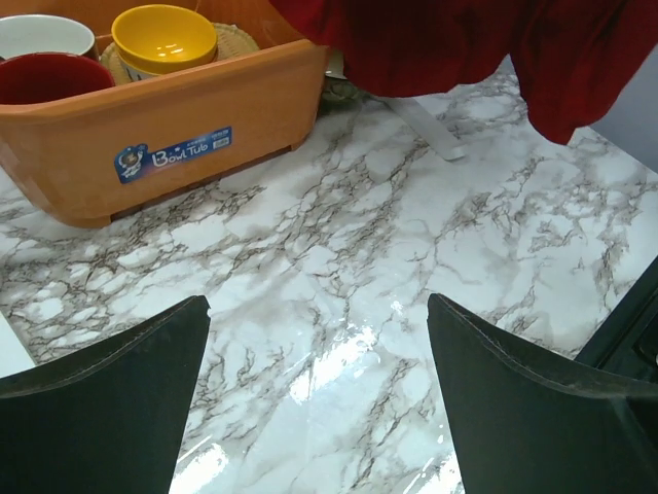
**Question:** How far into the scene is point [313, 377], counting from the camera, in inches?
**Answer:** Its depth is about 14.9 inches.

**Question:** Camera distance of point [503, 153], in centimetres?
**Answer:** Somewhere near 61.2 centimetres.

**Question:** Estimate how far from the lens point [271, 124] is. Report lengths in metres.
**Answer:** Roughly 0.456 metres.

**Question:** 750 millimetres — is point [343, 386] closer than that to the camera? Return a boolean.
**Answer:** True

